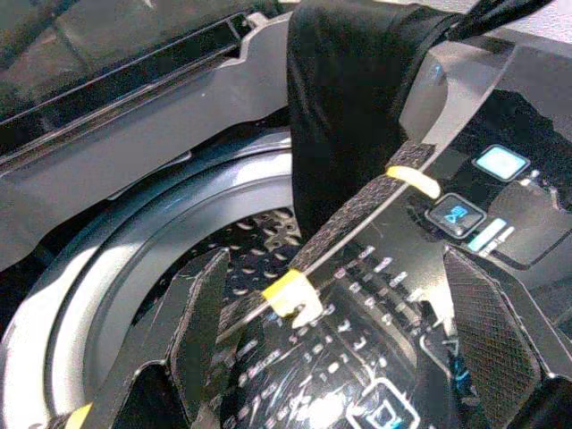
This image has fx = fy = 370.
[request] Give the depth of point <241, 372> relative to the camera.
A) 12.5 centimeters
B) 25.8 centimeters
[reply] A
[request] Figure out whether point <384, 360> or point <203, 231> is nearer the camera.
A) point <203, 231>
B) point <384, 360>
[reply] B
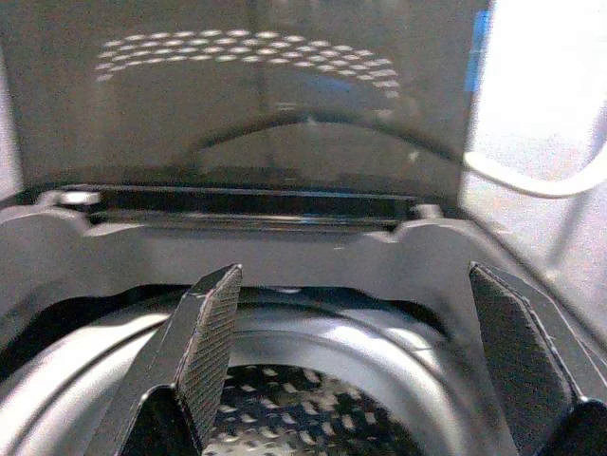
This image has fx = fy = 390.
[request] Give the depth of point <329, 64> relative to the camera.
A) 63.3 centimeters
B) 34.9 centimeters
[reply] B
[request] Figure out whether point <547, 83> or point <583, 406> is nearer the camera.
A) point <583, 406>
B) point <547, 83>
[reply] A
